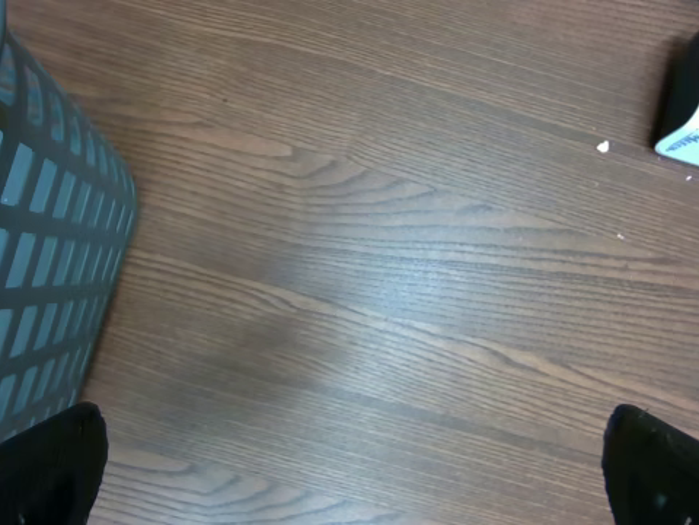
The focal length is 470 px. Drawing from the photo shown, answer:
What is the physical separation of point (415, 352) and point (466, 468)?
0.369ft

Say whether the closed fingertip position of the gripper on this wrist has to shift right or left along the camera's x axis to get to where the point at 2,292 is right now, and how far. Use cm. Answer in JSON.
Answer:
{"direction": "left", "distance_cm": 15.4}

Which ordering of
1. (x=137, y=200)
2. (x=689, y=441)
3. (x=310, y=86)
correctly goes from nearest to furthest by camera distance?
(x=689, y=441) < (x=137, y=200) < (x=310, y=86)

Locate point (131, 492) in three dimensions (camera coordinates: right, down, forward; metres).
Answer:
(-0.182, 0.192, 0.392)

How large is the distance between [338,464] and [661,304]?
331 mm

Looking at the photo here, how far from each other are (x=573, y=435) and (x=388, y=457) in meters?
0.169

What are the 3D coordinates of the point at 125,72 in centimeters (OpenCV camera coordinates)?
(-19.5, -16.5, 40.9)

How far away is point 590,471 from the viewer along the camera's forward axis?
42.3 cm

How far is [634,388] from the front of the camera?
0.431 metres

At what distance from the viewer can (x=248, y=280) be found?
0.408 metres

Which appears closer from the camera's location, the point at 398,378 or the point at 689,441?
the point at 689,441

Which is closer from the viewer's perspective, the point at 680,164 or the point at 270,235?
the point at 270,235

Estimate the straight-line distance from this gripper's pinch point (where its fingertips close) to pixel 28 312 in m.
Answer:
0.219

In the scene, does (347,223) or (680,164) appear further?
(680,164)

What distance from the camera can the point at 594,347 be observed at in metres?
0.430

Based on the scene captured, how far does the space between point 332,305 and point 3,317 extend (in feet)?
0.802

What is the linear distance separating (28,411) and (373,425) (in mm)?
255

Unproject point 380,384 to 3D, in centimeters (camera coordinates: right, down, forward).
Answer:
(2.7, 10.6, 41.3)

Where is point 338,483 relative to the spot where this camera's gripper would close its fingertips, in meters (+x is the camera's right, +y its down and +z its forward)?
(-0.008, 0.156, 0.310)

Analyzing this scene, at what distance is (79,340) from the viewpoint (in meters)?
0.338

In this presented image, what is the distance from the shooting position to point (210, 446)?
0.399 metres

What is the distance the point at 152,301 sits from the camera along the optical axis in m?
0.401

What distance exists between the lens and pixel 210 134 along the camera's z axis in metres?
0.412

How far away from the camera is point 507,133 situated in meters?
0.434

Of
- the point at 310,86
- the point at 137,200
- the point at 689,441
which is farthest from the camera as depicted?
the point at 310,86

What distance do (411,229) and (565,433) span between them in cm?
23.1

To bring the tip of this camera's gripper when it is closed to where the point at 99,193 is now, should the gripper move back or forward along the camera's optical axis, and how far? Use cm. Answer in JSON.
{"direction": "forward", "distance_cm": 19.3}
